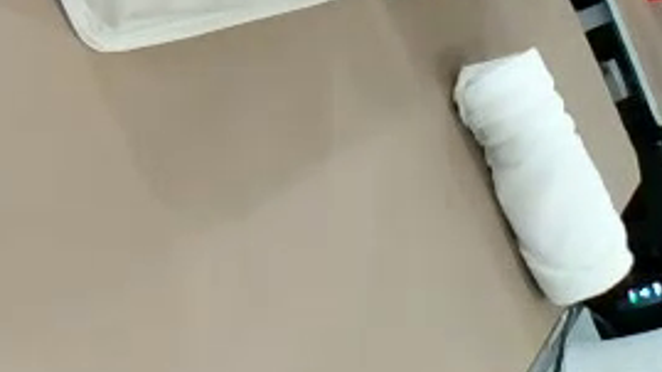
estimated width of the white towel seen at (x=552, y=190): 80 mm
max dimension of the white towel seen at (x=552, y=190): 206 mm
